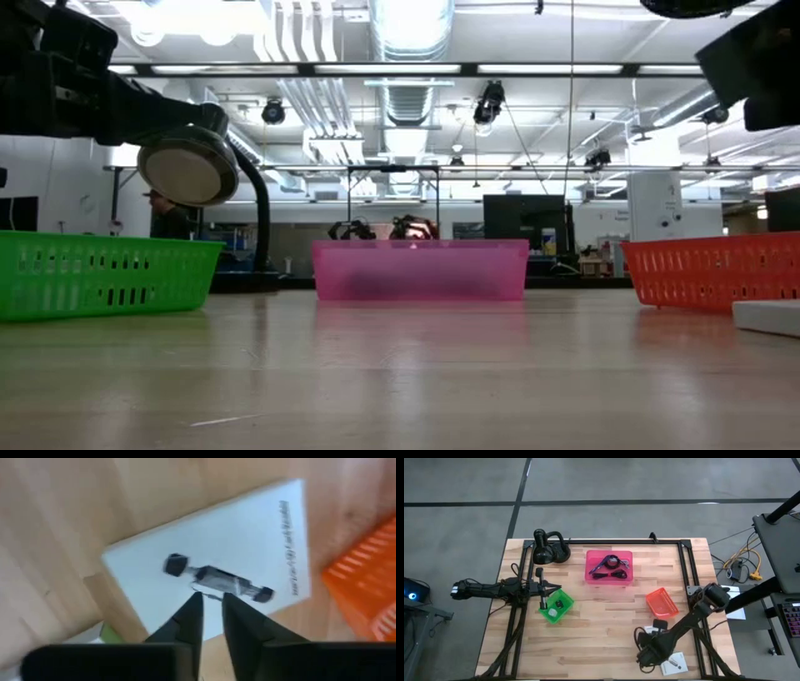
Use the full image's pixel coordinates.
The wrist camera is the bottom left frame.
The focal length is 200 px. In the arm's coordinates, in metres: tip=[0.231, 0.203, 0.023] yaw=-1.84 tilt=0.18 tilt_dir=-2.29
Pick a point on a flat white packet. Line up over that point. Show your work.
Flat white packet: pixel (229, 550)
Where the gripper would land: (206, 581)
Error right in the picture ≈ 0.014 m
Error up in the picture ≈ 0.020 m
Picture right, in the arm's axes = (cos(yaw), sin(yaw)) = (cos(-1.84), sin(-1.84)) = (-0.266, -0.964)
Picture up, in the arm's axes = (-sin(yaw), cos(yaw)) = (0.964, -0.266)
Move = error right × picture right + error up × picture up = 0.014 × (-0.266, -0.964) + 0.020 × (0.964, -0.266) = (0.016, -0.019) m
Goal = tip + move = (0.231, 0.203) + (0.016, -0.019) = (0.247, 0.184) m
Distance to move = √(0.016² + (-0.019)²) = 0.025 m
Lined up already (within 0.02 m)? 0.025 ≥ 0.02, so no
